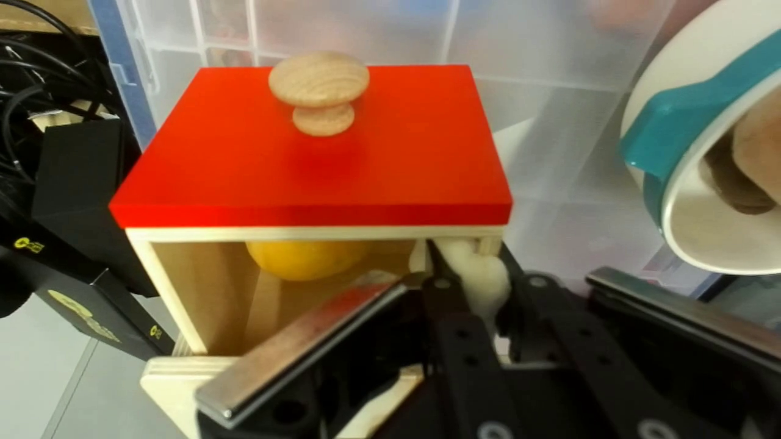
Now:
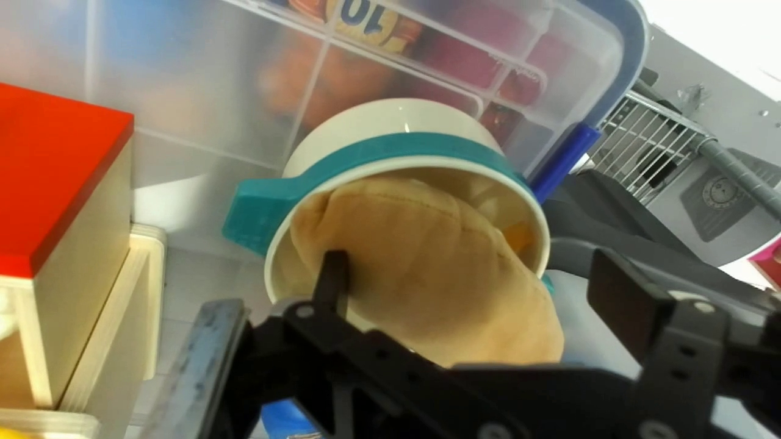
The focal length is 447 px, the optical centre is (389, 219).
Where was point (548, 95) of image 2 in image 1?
out of view
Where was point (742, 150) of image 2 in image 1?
out of view
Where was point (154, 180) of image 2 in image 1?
hidden
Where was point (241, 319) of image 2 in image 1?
on the gripper
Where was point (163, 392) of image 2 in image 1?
on the gripper
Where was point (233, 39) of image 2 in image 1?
out of view
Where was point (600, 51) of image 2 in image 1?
out of view
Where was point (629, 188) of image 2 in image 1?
out of view
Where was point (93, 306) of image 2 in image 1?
hidden
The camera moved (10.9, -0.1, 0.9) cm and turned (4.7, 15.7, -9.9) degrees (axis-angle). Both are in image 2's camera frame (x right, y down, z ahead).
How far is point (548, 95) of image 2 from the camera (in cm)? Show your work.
In image 1: out of view, so can't triangulate
Depth by eye ≈ 22.0 cm
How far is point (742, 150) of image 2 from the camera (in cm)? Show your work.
In image 1: out of view, so can't triangulate
Depth by eye ≈ 64.3 cm
